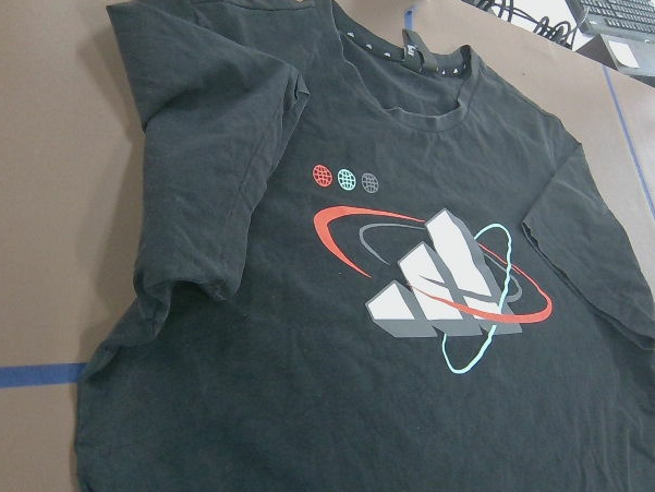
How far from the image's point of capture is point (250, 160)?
13.03 inches

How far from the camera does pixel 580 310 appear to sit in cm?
50.8

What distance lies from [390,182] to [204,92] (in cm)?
17.1

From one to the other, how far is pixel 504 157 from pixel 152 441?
42.9cm

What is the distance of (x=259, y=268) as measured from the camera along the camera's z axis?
0.33 m

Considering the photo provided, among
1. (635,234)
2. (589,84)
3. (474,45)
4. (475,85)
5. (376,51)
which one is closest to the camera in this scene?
(376,51)

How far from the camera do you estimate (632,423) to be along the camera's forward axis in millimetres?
493

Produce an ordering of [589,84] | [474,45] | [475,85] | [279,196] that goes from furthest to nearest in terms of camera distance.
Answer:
[589,84], [474,45], [475,85], [279,196]

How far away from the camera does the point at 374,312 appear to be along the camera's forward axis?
373 mm

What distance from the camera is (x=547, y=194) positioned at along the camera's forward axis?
534 millimetres

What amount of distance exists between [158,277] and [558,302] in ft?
1.29

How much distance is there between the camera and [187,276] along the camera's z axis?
266 millimetres

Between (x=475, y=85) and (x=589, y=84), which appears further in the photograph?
(x=589, y=84)

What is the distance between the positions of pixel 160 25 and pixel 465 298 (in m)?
0.31

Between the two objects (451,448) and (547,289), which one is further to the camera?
(547,289)

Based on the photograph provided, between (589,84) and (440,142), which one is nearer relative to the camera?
(440,142)

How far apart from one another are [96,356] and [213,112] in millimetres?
169

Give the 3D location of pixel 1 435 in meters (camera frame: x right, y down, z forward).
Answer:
(-0.154, 0.089, 0.235)

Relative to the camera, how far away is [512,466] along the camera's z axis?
0.39 m

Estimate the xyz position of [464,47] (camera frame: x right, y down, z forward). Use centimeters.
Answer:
(14.6, -21.2, 54.7)

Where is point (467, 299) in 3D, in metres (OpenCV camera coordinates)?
(0.118, 0.045, 0.430)

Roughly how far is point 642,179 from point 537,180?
249mm

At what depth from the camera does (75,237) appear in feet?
0.93
